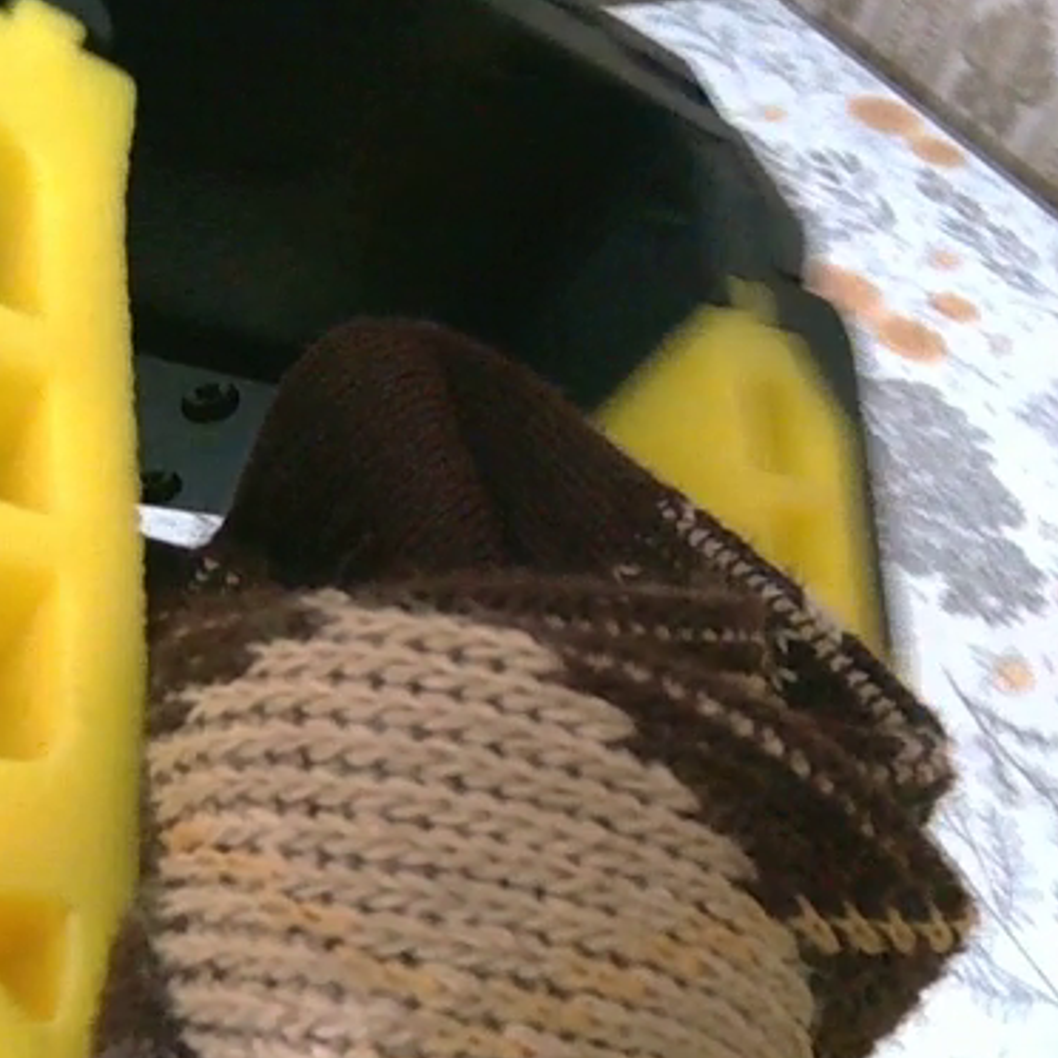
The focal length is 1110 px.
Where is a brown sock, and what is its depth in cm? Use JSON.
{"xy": [544, 871], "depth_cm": 4.5}
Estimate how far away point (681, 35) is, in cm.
64.7
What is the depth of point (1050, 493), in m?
0.433
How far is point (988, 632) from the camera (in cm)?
38.7
